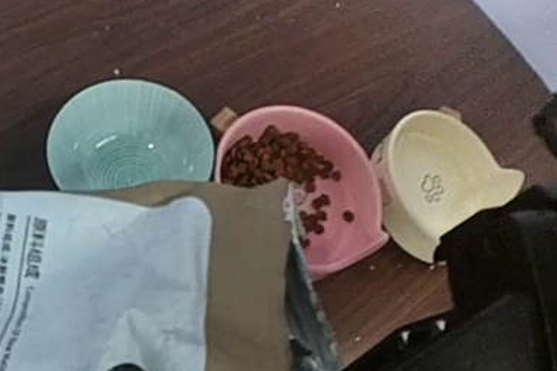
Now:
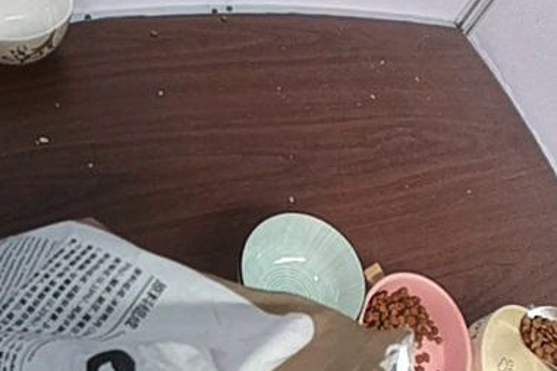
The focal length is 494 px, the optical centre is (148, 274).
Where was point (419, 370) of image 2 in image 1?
[320, 216]
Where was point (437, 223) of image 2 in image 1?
[305, 47]
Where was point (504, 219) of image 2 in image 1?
[390, 24]
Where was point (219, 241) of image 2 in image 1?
[40, 144]
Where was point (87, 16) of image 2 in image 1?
out of view
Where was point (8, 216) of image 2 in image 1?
out of view
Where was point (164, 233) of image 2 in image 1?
out of view
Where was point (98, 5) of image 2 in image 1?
out of view
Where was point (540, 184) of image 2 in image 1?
out of view
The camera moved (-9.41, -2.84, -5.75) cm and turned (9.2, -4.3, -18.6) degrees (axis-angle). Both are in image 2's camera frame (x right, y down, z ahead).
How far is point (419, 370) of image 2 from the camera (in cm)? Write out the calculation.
Match in image 1: (320, 216)
Lens distortion: too large to triangulate
Depth by eye ≈ 39.5 cm
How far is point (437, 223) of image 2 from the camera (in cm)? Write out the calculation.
Match in image 1: (305, 47)
Lens distortion: too large to triangulate
Depth by eye ≈ 49.8 cm
